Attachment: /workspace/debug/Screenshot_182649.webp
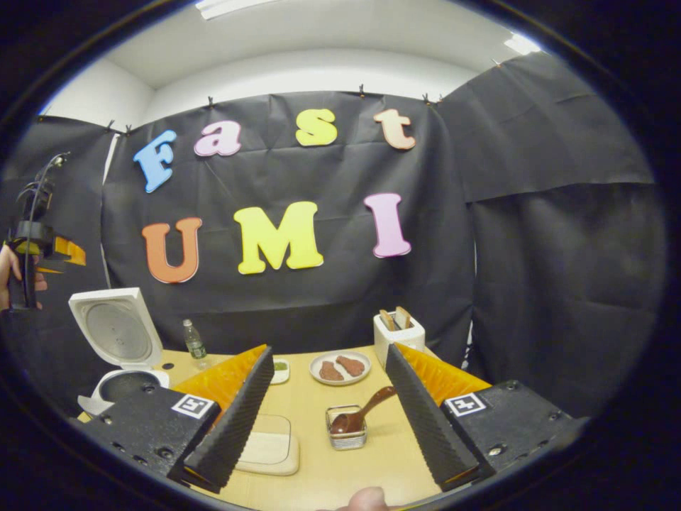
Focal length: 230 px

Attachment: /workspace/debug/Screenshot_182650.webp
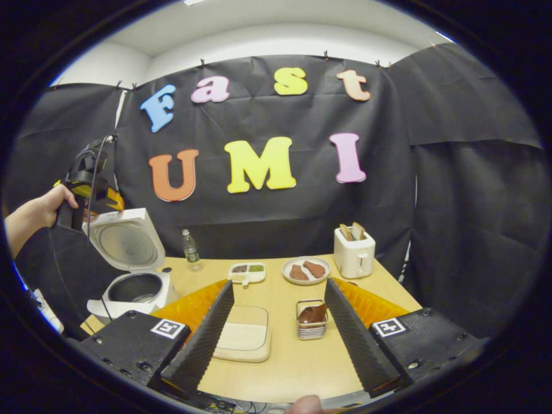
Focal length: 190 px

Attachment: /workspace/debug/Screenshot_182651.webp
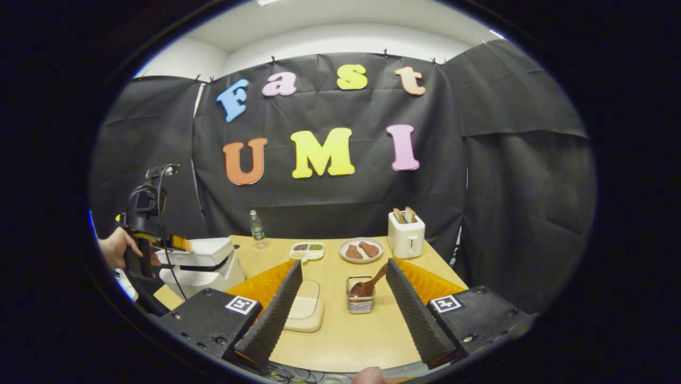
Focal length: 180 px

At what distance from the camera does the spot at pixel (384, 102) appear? approx. 88.3 cm
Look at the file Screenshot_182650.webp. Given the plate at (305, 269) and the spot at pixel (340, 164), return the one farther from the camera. the spot at pixel (340, 164)
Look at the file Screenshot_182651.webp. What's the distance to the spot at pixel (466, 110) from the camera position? approx. 76.5 cm
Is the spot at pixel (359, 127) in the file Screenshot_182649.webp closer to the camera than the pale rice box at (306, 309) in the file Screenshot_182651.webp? nope
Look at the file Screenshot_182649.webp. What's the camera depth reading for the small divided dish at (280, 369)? approx. 64.8 cm
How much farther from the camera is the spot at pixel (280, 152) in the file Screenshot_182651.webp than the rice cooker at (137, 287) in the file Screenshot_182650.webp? 51.9 cm
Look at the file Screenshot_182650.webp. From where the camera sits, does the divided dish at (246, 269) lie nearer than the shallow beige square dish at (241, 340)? nope
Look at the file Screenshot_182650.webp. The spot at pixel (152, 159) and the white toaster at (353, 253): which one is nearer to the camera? the white toaster at (353, 253)
